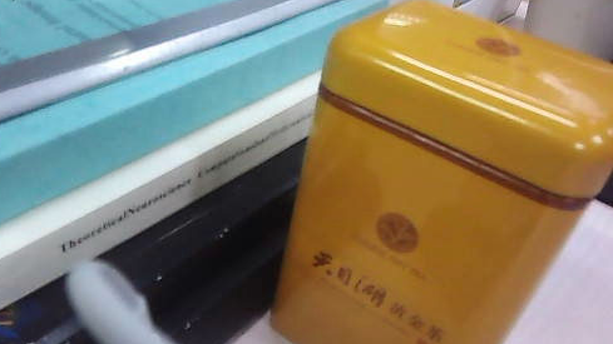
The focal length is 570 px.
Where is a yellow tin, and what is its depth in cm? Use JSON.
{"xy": [465, 139], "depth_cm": 14.9}
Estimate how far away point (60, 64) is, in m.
0.190
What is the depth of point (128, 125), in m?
0.195
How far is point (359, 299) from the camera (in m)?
0.202
